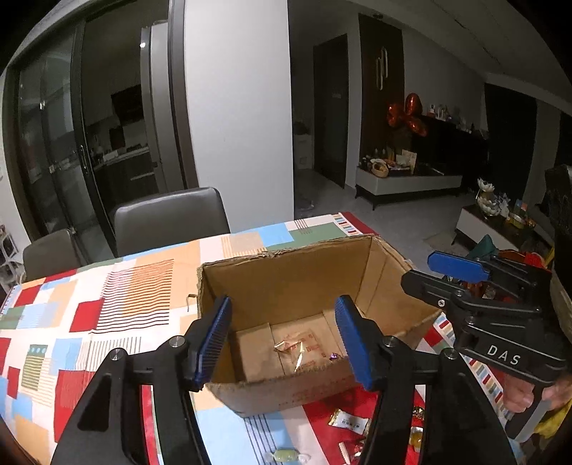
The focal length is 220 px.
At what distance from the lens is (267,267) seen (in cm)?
26.2

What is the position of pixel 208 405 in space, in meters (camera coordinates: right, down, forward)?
(-0.102, 0.221, 0.227)

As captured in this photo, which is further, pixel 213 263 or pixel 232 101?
pixel 232 101

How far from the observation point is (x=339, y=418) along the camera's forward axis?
203 mm

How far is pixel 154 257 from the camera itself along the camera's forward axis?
502 mm

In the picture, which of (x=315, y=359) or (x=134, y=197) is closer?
(x=315, y=359)

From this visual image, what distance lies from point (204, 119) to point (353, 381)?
4.148ft

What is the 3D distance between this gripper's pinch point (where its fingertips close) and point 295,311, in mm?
211

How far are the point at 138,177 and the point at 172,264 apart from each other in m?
3.006

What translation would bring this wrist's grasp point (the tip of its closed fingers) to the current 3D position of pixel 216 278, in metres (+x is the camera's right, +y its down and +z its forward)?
(-0.079, 0.007, 0.121)

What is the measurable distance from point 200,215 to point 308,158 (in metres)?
3.150

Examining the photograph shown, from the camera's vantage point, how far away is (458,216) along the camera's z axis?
2.152 metres

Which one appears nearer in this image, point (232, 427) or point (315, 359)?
point (232, 427)

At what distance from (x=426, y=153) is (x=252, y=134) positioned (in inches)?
98.07

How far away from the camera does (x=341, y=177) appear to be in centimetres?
281.6

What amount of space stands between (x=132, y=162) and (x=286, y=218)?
102.01 inches

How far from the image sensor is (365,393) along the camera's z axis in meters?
0.235

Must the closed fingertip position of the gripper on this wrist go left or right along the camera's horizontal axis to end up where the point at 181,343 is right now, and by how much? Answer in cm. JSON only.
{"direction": "left", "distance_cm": 3.9}

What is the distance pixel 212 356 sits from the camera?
0.252 feet

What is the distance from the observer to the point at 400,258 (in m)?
0.241

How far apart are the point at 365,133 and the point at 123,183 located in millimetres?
3349

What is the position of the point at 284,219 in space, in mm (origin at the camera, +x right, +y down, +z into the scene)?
(4, -163, 1532)

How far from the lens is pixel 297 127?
3.222 m

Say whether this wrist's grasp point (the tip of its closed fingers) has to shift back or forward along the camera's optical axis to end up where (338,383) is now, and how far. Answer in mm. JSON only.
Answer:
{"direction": "forward", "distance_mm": 61}

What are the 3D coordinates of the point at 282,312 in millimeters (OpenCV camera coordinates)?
(-1, 105, 322)

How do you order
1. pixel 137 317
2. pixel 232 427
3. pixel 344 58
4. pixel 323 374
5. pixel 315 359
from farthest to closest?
1. pixel 344 58
2. pixel 137 317
3. pixel 315 359
4. pixel 232 427
5. pixel 323 374

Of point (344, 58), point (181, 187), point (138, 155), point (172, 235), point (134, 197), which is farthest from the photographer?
point (134, 197)
